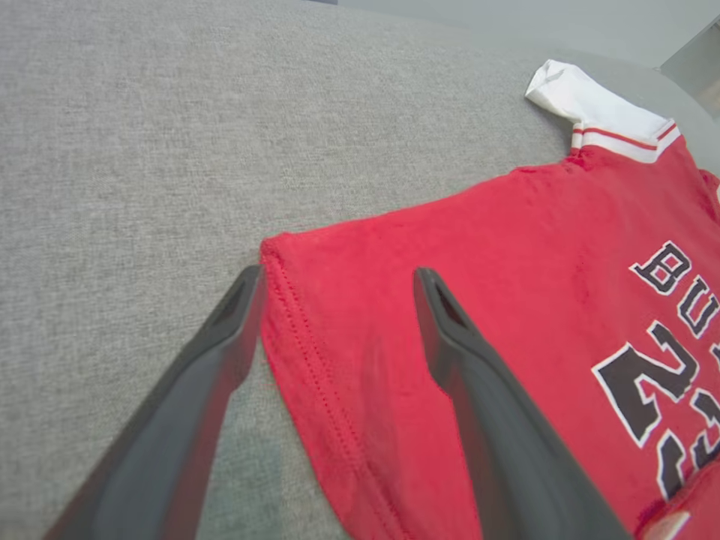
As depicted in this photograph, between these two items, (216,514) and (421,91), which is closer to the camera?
(216,514)

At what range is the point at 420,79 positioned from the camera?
0.820 ft

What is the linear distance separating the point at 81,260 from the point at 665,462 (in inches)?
10.64

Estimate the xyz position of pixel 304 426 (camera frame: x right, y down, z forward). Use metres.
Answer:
(-0.020, 0.055, 0.128)

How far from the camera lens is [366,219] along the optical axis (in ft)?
0.573

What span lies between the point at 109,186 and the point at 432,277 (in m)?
0.130

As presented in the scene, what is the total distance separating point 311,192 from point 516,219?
12.0 cm

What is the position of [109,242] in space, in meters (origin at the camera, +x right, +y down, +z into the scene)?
(-0.094, -0.010, 0.128)

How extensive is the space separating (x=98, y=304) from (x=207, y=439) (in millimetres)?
81

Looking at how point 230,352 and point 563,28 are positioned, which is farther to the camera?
point 563,28

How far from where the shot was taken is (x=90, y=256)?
0.405 feet

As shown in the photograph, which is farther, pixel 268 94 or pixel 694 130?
pixel 694 130

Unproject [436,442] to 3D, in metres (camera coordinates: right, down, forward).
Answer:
(0.029, 0.066, 0.143)

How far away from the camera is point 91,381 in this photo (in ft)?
0.359

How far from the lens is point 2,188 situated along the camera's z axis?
4.77 inches

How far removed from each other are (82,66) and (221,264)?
0.405 feet

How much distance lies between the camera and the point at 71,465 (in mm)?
100

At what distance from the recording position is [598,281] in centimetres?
21.6

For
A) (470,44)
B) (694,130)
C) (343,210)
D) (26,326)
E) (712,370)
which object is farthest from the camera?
(694,130)

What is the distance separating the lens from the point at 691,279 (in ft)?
0.846

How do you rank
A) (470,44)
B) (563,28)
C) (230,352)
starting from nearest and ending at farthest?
(230,352) → (470,44) → (563,28)

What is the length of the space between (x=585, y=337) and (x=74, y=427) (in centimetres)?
22.2

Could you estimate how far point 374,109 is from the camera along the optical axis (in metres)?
0.216
